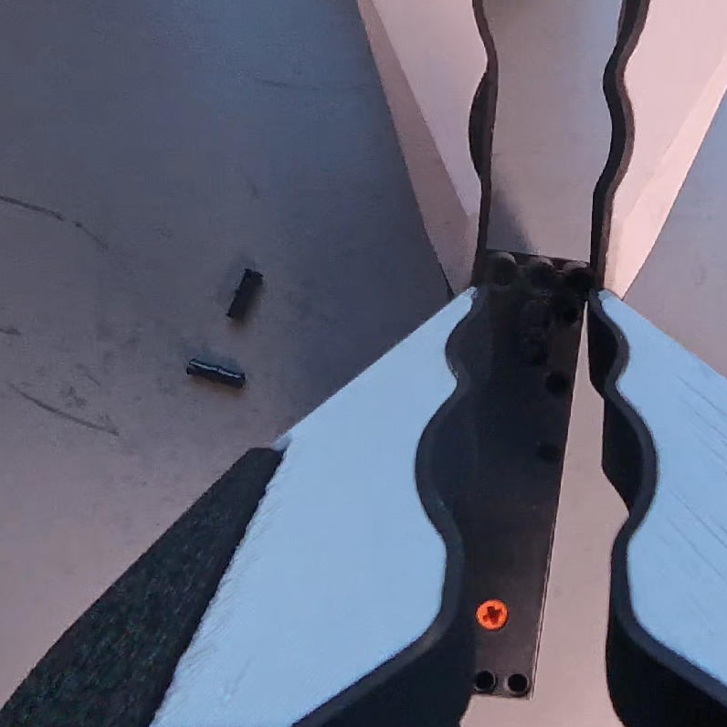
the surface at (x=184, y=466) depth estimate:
24.3 centimetres
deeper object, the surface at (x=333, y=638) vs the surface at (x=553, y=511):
the surface at (x=553, y=511)
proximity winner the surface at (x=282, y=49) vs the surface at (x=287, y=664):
the surface at (x=287, y=664)
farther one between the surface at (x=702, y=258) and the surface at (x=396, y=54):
the surface at (x=702, y=258)
